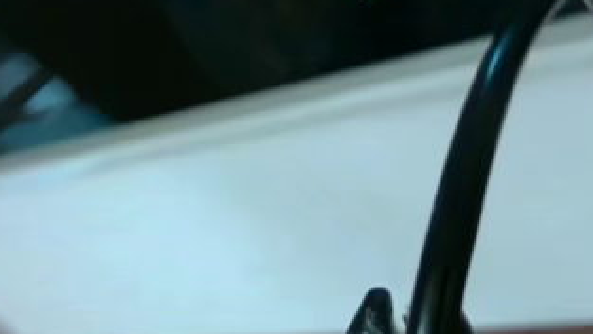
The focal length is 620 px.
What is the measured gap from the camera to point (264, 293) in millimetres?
879

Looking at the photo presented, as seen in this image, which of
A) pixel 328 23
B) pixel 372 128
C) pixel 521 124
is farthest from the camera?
pixel 328 23

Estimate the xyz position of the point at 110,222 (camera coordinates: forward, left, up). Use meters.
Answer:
(0.885, 0.244, -0.073)

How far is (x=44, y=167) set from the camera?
866 millimetres

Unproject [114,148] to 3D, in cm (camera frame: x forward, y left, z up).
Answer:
(79.8, 21.8, 2.4)

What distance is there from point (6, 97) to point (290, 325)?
0.853 m

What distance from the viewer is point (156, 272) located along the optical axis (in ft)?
3.043

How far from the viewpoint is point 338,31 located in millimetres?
1396

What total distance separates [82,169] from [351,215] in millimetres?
356

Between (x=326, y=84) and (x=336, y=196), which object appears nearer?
(x=326, y=84)

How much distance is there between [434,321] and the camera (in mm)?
77

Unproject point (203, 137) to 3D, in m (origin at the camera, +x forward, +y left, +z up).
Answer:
(0.723, 0.102, 0.035)

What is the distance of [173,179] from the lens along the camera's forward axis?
0.782m

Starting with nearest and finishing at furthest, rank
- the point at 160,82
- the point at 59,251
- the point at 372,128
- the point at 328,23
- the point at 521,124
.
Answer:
the point at 521,124 < the point at 372,128 < the point at 59,251 < the point at 328,23 < the point at 160,82

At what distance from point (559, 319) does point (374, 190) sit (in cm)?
28.4

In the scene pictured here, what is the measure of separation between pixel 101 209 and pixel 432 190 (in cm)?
45.8

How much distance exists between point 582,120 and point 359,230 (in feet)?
0.971

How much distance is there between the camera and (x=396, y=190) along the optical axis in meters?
0.669

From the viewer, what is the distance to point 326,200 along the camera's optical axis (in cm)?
71.5

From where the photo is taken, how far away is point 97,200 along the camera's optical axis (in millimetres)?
862

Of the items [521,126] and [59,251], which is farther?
[59,251]

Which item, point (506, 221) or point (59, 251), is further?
point (59, 251)

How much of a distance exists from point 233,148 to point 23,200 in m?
0.371
